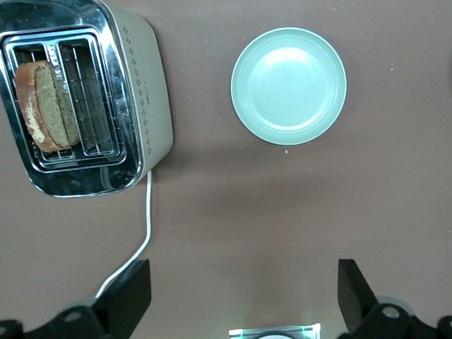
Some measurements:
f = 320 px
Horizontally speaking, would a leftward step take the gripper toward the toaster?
yep
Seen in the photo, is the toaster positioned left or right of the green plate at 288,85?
left
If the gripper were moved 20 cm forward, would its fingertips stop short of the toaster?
yep
